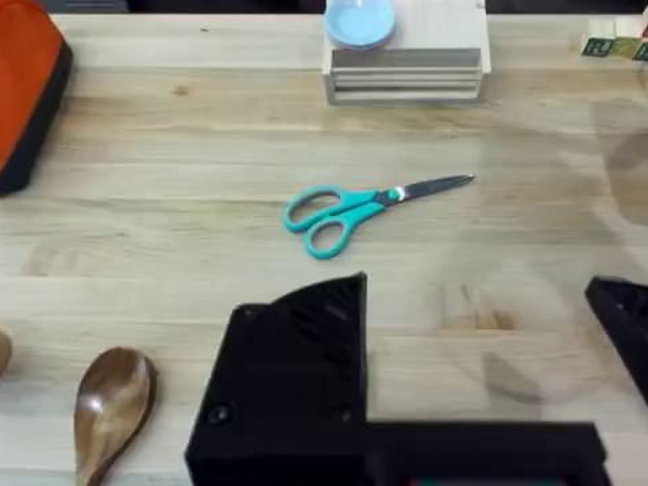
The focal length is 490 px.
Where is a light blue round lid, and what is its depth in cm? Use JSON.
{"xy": [361, 20], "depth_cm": 54.2}
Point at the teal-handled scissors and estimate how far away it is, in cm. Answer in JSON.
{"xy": [362, 209], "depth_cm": 52.2}
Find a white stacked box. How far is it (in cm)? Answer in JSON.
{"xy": [405, 57], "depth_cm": 55.1}
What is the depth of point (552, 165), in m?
0.547
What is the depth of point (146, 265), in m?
0.517
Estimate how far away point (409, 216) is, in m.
0.529
